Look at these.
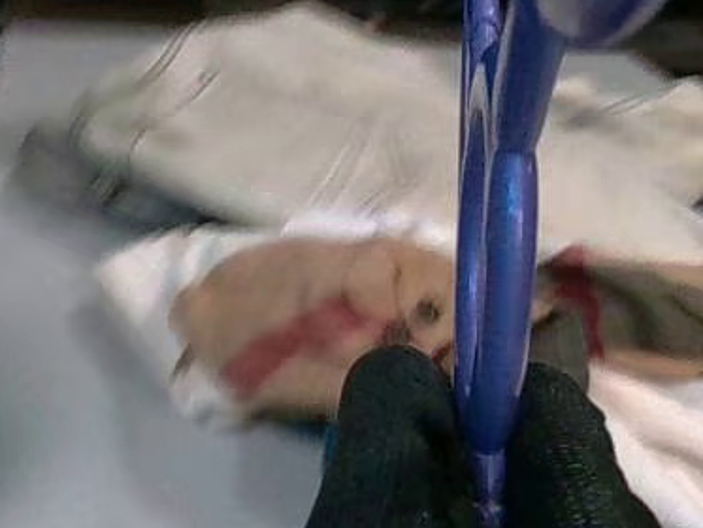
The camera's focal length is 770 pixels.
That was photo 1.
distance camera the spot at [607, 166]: About 507 millimetres.
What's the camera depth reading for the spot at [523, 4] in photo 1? About 65 millimetres.
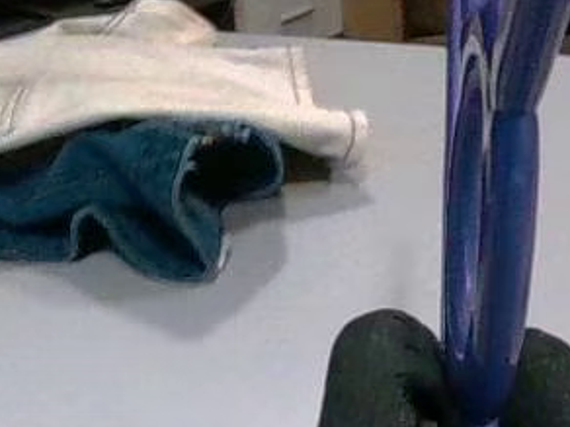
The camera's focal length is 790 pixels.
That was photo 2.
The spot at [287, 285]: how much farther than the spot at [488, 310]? About 341 millimetres.
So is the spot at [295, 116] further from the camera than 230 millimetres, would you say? Yes.
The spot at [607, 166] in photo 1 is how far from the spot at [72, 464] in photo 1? About 374 millimetres.
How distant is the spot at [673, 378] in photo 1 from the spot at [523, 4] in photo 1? About 305 millimetres.
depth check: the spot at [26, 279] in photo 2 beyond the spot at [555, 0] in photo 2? Yes.
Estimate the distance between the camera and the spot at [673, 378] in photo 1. About 331 millimetres.
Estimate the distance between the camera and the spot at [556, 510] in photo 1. About 63 millimetres.
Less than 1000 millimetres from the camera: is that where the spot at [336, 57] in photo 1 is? Yes.
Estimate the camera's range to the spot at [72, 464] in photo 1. About 327 millimetres.
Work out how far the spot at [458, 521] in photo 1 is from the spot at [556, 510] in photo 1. About 9 millimetres.
